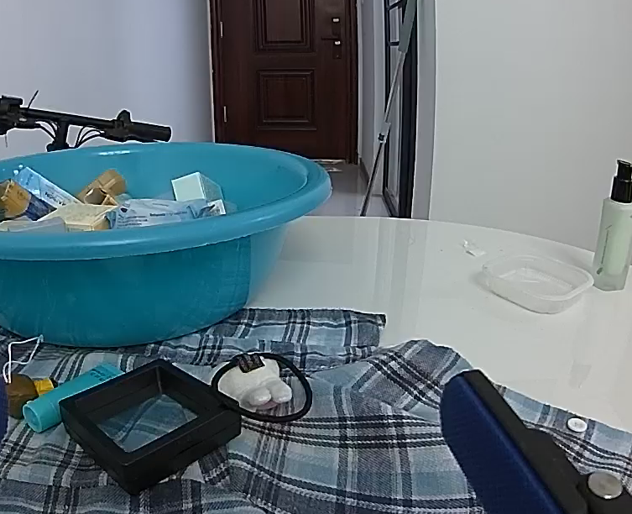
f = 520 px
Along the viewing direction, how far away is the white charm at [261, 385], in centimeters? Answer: 26.7cm
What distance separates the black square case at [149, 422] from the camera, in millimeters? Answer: 256mm
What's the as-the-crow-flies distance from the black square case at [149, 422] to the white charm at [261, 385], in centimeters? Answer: 6.3cm
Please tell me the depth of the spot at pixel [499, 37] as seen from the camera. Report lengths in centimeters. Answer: 146.8cm
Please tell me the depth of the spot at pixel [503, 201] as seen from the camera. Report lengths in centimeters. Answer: 167.8cm
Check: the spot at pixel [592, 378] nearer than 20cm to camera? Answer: No
